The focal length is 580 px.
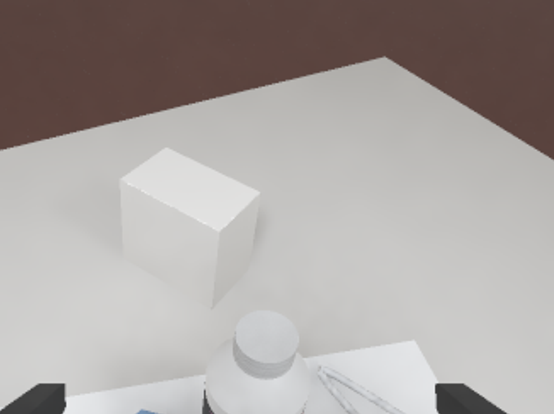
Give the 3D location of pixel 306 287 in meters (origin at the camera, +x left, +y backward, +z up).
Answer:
(-0.022, -0.443, -0.062)

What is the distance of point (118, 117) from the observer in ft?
6.76

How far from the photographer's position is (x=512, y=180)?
592mm

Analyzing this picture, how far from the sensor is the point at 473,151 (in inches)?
24.56

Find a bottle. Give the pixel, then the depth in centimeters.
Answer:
[254, 402], 26.9 centimeters

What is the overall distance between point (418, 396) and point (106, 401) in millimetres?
199

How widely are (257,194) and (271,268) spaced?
8.1cm

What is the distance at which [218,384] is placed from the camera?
0.28 metres

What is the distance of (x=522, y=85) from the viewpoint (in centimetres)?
269.2

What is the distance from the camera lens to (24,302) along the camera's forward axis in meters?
0.39

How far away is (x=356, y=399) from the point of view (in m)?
0.37

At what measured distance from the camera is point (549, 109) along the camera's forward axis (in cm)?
254.7

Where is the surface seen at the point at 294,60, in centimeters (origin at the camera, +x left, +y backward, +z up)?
(-7.8, -259.5, 65.7)
